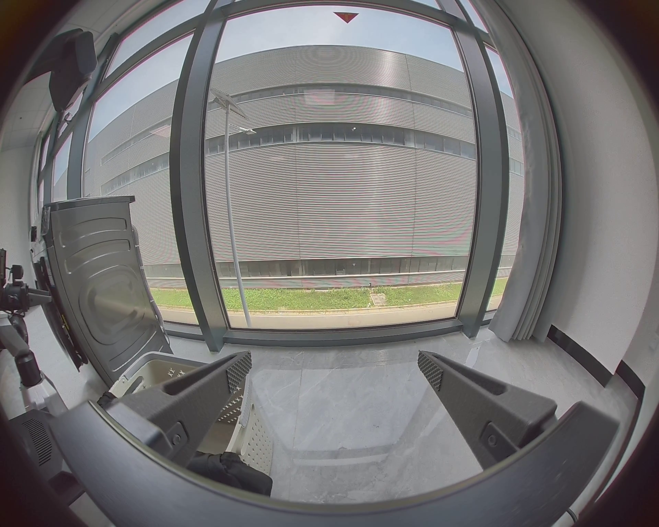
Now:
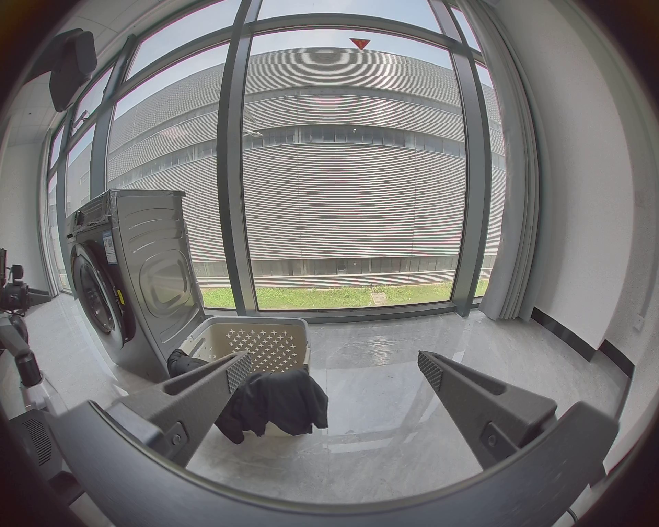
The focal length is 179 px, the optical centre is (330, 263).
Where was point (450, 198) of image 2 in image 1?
[455, 198]
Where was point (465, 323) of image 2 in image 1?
[473, 345]
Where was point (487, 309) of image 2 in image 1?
[499, 328]
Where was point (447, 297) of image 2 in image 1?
[452, 310]
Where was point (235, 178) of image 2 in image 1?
[193, 176]
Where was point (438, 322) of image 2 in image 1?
[441, 346]
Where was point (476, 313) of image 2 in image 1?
[485, 332]
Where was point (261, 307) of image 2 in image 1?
[233, 324]
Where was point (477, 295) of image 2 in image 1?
[490, 308]
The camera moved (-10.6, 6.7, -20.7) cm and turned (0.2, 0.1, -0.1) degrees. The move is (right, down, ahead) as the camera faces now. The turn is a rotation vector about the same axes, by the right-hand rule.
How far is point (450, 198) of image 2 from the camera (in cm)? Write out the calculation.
In image 1: (455, 198)
Lens distortion: too large to triangulate
Depth ≈ 98.1 cm
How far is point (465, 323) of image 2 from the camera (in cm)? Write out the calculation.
In image 1: (473, 345)
Lens distortion: too large to triangulate
Depth ≈ 98.7 cm
